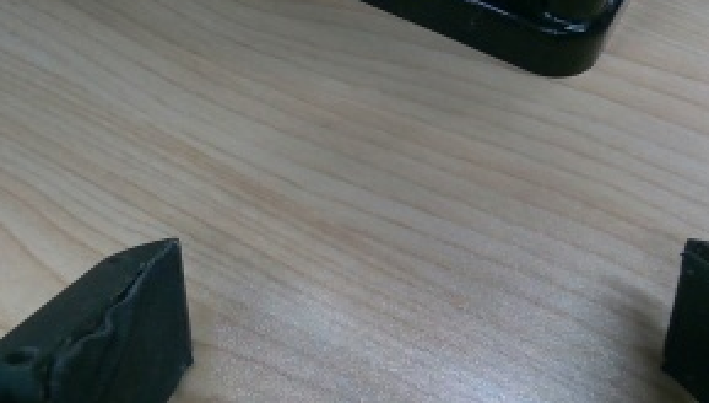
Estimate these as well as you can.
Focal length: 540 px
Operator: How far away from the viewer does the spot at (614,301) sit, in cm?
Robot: About 9.8 cm
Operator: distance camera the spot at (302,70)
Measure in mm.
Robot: About 132 mm
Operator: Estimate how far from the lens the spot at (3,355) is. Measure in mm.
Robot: About 54 mm
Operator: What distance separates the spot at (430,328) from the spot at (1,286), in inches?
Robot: About 3.3 in
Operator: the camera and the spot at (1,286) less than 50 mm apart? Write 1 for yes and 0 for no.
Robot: 0
